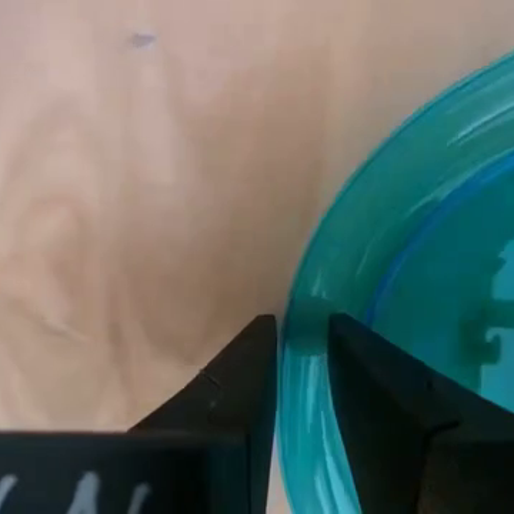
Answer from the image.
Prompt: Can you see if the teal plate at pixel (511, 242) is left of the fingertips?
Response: No.

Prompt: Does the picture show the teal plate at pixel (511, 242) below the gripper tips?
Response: No.

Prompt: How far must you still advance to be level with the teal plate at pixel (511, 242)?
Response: About 0.7 cm.

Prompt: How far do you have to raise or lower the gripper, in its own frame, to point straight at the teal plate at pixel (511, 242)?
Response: Up: 2.3 cm.

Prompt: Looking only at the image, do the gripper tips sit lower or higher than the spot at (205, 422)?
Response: Higher.

